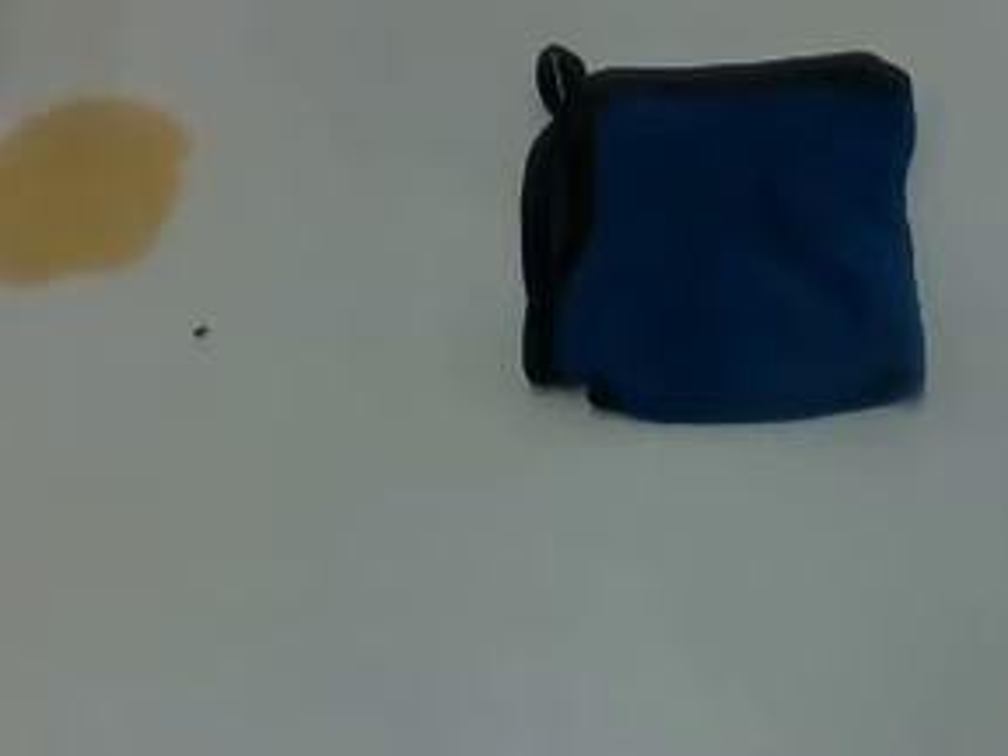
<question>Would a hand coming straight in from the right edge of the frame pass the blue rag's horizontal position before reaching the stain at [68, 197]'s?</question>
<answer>Yes</answer>
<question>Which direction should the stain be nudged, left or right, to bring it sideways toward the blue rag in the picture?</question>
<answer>Right</answer>
